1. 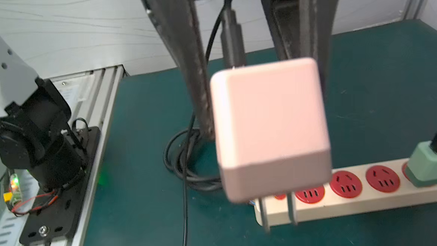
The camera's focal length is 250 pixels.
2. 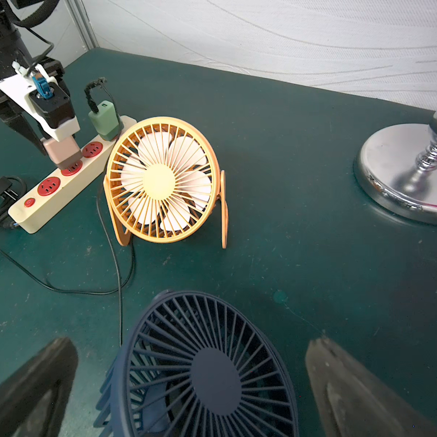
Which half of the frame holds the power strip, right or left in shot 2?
left
